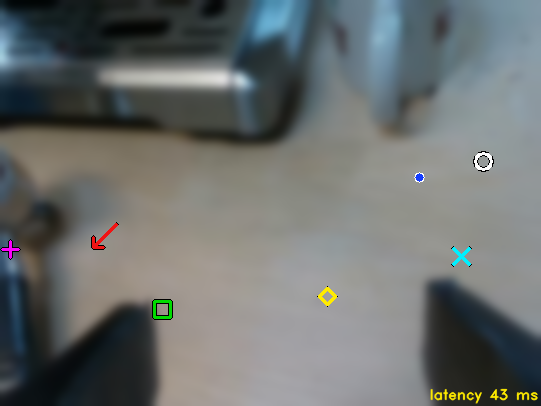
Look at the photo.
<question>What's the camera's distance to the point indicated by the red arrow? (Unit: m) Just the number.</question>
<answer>0.35</answer>
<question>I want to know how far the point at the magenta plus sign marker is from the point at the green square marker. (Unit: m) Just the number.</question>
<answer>0.10</answer>
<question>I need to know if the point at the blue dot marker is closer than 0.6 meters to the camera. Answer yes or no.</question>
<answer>yes</answer>
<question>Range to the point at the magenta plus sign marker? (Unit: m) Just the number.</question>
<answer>0.32</answer>
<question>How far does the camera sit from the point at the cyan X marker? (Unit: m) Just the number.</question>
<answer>0.29</answer>
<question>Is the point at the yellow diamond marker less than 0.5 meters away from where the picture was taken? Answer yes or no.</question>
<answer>yes</answer>
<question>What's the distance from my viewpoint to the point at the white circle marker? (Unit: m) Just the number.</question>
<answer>0.32</answer>
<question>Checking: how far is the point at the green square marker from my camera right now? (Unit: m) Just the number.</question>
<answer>0.32</answer>
